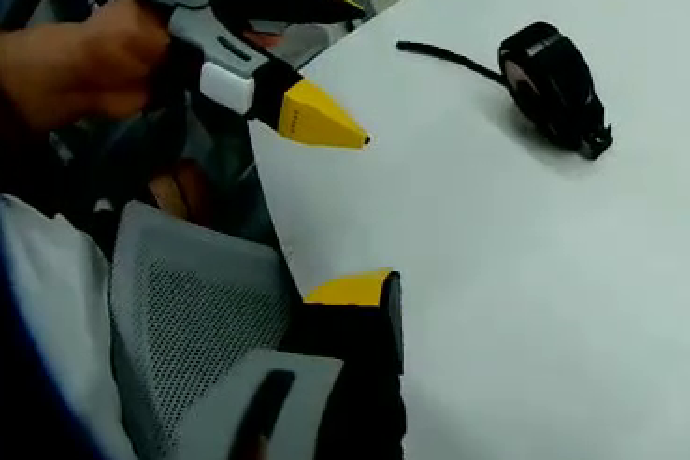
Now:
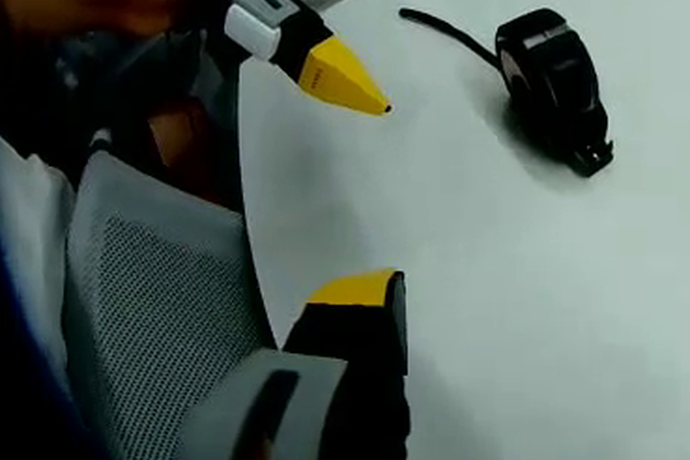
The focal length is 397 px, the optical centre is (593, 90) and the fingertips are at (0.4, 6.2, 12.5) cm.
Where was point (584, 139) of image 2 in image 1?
[587, 128]
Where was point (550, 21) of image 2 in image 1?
[545, 31]
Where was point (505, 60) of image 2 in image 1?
[511, 69]
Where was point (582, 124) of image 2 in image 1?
[584, 115]
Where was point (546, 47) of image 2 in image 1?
[546, 53]
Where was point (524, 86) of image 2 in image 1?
[531, 90]
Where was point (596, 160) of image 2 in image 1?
[599, 143]
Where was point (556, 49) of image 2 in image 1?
[554, 54]
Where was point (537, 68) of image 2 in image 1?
[542, 72]
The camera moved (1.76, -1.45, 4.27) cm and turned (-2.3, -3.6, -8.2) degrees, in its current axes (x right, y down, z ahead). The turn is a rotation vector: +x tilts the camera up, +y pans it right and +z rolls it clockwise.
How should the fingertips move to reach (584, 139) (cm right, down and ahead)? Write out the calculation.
Match in image 1: (587, 128)
Lens distortion: small
Corrected for the turn = (587, 128) rotated by (2.3, 3.6, 8.2) degrees = (608, 113)
Shift in y = 113 - 139 = -26 px
Pixels from centre = 113 - 90 = 23 px
Depth = (focal length * move down - pixels from centre * move ahead) / shift = (397 * (-1.45) - 23 * 4.27) / (-26) = (-575.65 - 98.21) / (-26) = -673.86 / (-26) = 25.9 cm
Right of the camera = (x - centre x) * depth / focal length = (584 - 593) * 25.9 / 397 = -0.6 cm
Down from the camera = (y - centre y) * depth / focal length = (139 - 90) * 25.9 / 397 = 3.2 cm
Offset = (right, down, depth) - fingertips = (-0.6, 3.2, 25.9) - (0.4, 6.2, 12.5) = (-1.0, -3.0, 13.4) cm
Would closing now pinch that exact spot? no
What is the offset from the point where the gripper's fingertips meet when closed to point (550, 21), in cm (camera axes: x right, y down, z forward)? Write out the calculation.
Match in image 1: (545, 31)
Lens distortion: small
Corrected for the turn = (545, 31) rotated by (2.3, 3.6, 8.2) degrees = (580, 10)
Shift in x = 580 - 550 = 30 px
Pixels from centre = 580 - 593 = -13 px
Depth = (focal length * move right - pixels from centre * move ahead) / shift = (397 * 1.76 - (-13) * 4.27) / 30 = (698.72 - (-55.51)) / 30 = 754.23 / 30 = 25.1 cm
Right of the camera ~ -2.8 cm
Down from the camera ~ -4.5 cm
Offset = (right, down, depth) - fingertips = (-2.8, -4.5, 25.1) - (0.4, 6.2, 12.5) = (-3.2, -10.7, 12.6) cm
Would closing now pinch that exact spot? no
